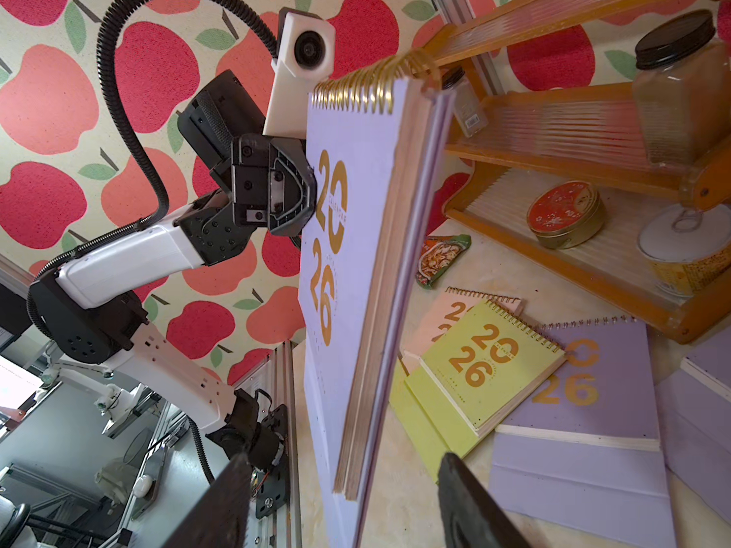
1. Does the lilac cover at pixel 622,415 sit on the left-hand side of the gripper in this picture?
No.
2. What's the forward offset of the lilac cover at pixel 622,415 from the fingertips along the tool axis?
0.177 meters.
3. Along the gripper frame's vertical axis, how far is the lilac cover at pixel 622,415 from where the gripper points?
Down 0.163 meters.
